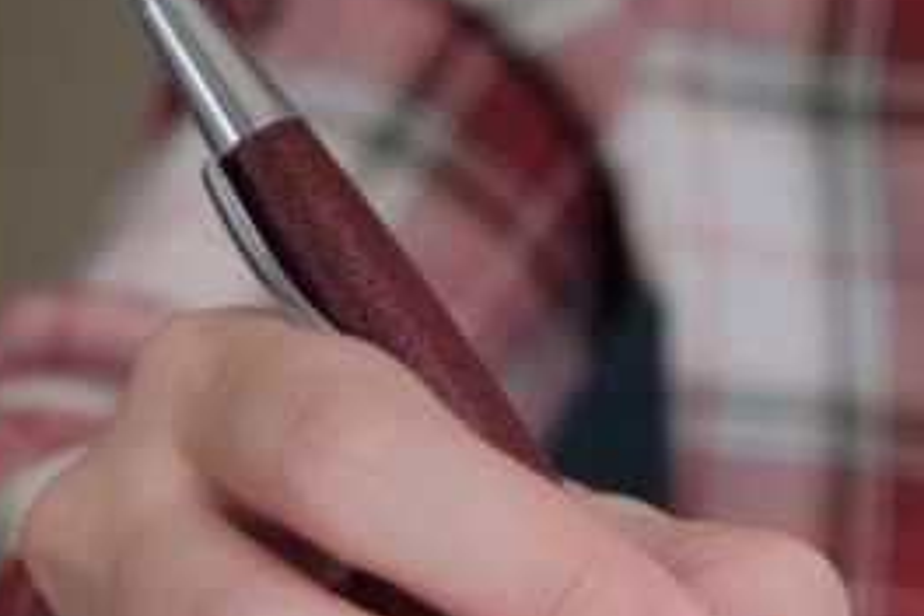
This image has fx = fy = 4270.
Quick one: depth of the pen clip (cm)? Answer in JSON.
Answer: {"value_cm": 41.9}
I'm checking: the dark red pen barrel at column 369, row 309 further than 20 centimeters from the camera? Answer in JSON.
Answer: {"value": true}
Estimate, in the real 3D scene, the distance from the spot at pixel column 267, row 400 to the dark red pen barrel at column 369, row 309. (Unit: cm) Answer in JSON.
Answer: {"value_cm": 1.8}
